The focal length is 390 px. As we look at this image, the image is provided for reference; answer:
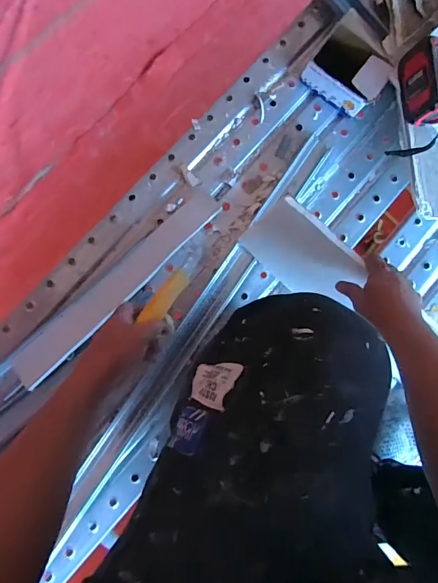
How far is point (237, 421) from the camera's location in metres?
0.304

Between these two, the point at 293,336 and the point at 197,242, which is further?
the point at 197,242

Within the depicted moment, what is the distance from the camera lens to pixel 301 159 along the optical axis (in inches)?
27.73

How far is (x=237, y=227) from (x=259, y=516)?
50.1cm

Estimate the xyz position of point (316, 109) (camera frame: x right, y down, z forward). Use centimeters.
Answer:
(18.5, -34.7, 70.9)

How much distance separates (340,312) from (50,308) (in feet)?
1.781

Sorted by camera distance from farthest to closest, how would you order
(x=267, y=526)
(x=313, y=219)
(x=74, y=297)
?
1. (x=74, y=297)
2. (x=313, y=219)
3. (x=267, y=526)

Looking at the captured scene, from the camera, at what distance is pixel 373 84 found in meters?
0.637

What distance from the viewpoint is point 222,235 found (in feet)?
2.333

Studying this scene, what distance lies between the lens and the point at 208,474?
12.22 inches

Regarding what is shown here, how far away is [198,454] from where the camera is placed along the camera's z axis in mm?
319

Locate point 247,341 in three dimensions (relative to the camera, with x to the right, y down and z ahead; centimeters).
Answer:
(2.5, 4.1, 33.2)

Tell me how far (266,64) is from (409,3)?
0.970 feet

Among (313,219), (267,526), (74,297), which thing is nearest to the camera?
(267,526)

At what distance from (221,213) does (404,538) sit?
550 mm

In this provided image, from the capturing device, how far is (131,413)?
0.717m

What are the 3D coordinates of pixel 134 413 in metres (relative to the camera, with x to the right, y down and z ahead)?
(-0.146, 0.209, 0.718)

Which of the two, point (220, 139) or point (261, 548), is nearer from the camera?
point (261, 548)

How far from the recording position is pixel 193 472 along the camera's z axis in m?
0.318

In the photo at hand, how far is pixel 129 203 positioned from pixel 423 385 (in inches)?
21.26

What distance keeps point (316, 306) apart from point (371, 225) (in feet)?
1.579

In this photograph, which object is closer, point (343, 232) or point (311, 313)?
point (311, 313)

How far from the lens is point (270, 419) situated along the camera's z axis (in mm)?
293
